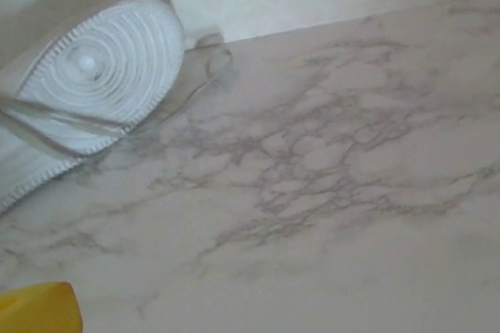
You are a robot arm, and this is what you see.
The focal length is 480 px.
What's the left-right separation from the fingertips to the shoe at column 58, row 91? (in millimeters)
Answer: 209 millimeters left
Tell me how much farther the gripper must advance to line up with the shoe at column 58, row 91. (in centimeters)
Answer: ~28.8 centimeters
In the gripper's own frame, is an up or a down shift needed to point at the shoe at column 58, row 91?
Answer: down
